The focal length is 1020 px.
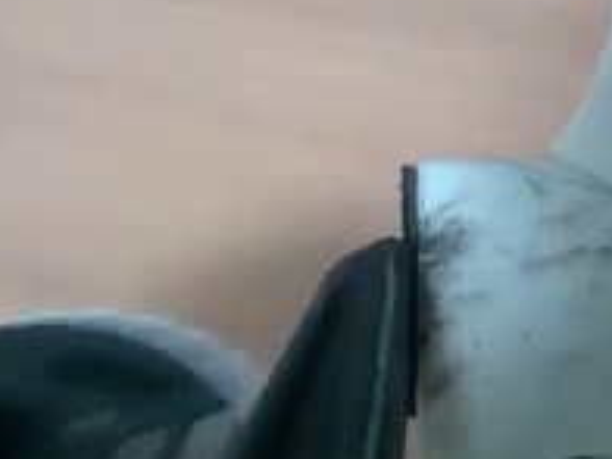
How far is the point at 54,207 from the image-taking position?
607mm

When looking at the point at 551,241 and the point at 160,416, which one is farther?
the point at 160,416

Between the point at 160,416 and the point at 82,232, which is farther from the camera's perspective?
the point at 82,232

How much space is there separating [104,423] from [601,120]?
0.586ft

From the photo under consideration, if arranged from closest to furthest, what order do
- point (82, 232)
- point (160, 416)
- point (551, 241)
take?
point (551, 241) → point (160, 416) → point (82, 232)

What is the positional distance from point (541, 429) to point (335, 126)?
18.65 inches

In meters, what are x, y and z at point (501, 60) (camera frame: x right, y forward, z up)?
(0.112, 0.582, 0.096)

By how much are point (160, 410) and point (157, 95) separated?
40.0 cm

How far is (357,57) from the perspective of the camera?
0.61 metres

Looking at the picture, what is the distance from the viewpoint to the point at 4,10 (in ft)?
2.39

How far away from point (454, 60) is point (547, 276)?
0.48 m

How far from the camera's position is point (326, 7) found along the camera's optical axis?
650mm

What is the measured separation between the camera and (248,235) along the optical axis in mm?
556

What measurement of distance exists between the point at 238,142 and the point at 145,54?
4.14 inches

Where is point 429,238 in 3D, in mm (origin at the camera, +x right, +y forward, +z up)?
(16, 129, -1)

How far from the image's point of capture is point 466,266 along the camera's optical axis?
0.13m

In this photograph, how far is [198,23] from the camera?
67.2 cm

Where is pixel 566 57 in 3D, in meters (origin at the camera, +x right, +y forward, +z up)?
(0.147, 0.569, 0.097)

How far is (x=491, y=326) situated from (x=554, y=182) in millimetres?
20

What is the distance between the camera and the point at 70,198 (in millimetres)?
607

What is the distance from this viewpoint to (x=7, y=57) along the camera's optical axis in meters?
0.70

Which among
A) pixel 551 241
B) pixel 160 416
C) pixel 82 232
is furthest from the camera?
pixel 82 232

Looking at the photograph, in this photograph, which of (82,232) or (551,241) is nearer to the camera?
(551,241)
